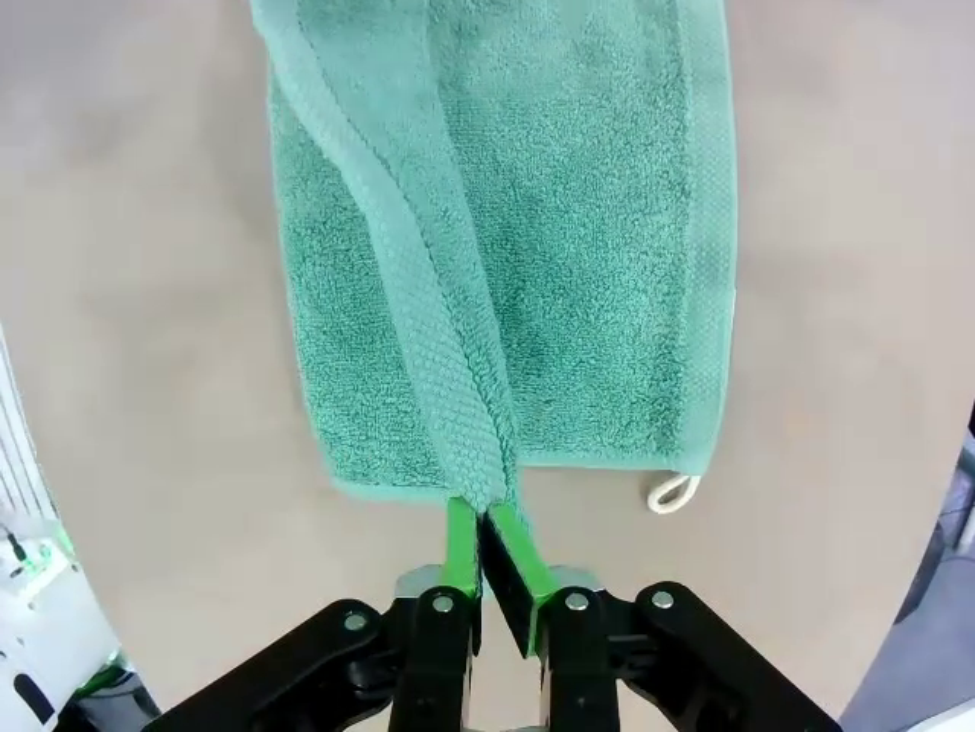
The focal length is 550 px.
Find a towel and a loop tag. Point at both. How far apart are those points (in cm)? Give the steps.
Towel: at (594, 246), depth: about 22.1 cm
Loop tag: at (669, 491), depth: about 26.2 cm
Offset across the image: about 12.0 cm
Depth offset = 26.2 - 22.1 = 4.1 cm
Distance = sqrt(offset across the image^2 + depth offset^2) = sqrt(12.0^2 + 4.1^2) = 12.7 cm
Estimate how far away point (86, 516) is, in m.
0.290
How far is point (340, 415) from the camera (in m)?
0.242
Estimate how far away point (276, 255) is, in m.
0.229
